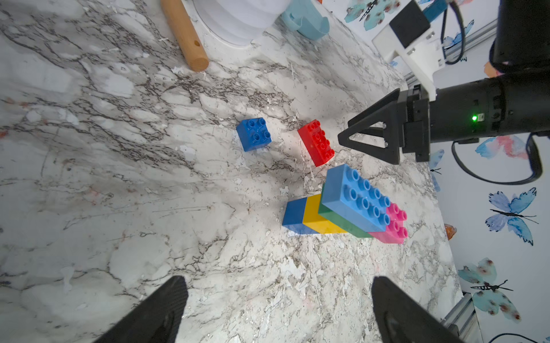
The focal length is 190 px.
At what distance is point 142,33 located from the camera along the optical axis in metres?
0.202

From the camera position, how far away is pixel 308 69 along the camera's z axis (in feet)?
1.197

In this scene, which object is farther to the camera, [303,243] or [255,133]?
[303,243]

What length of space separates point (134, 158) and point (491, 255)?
0.889 metres

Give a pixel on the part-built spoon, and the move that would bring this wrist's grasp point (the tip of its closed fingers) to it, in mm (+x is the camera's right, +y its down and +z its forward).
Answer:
[354,204], offset (61, -28, 57)

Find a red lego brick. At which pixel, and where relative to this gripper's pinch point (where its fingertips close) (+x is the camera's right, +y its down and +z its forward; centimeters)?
[316, 143], offset (6.1, -9.7, 20.2)

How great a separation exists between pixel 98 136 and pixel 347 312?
0.351m

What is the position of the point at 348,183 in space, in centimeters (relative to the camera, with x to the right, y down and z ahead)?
(5.7, 0.7, 15.5)

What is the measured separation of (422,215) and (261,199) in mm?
501

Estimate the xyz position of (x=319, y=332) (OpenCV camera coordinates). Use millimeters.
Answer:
(53, 186, 242)

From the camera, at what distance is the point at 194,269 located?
0.586 feet

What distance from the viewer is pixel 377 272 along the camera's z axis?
34.0cm

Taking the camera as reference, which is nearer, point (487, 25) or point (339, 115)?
point (339, 115)

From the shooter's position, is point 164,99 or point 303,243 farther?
point 303,243

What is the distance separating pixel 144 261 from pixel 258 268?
4.30 inches

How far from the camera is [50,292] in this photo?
128 millimetres

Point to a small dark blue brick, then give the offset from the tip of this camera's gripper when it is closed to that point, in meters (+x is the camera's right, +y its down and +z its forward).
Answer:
(253,134), offset (-0.028, -0.094, 0.130)

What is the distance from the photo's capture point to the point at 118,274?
0.487 feet

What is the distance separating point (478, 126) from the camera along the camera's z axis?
0.585 feet

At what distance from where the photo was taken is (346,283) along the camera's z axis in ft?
0.948
